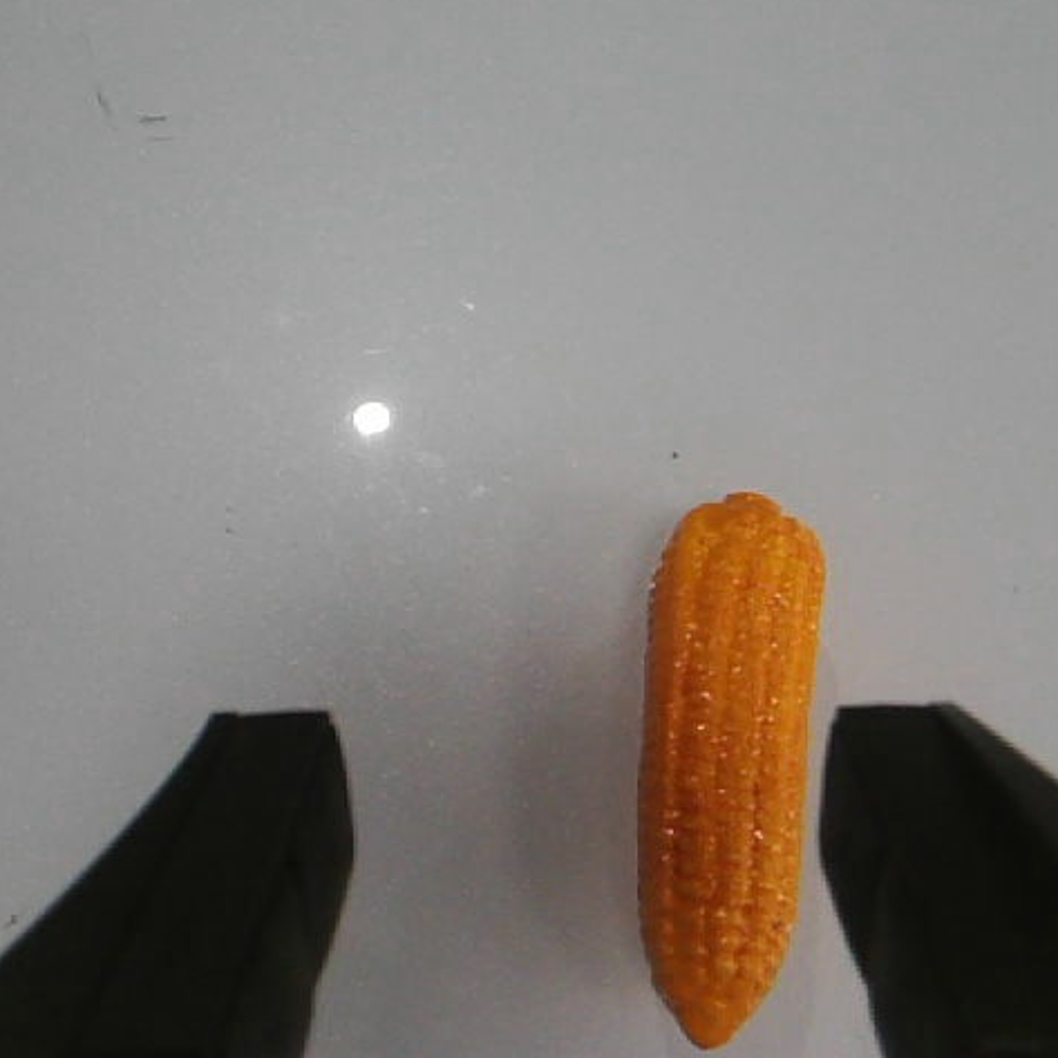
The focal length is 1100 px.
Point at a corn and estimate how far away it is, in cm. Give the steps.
Pixel: (737, 598)
Edge pixels: (642, 763), (804, 777)
Size in pixels = sqrt((804 - 642)**2 + (777 - 763)**2) = 163 px
Physical size ~ 4.0 cm
Depth = focal length * physical size / size in pixels = 1100 * 4.0 / 163 = 27.0 cm
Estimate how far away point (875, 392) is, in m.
0.367
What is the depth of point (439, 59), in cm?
43.4
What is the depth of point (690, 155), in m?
0.413
